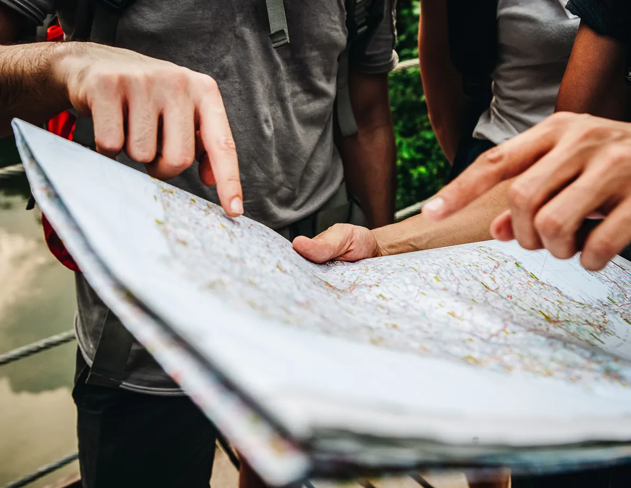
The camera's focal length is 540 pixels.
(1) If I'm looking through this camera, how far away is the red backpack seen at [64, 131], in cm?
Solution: The distance from the camera to the red backpack seen at [64, 131] is 67.7 cm.
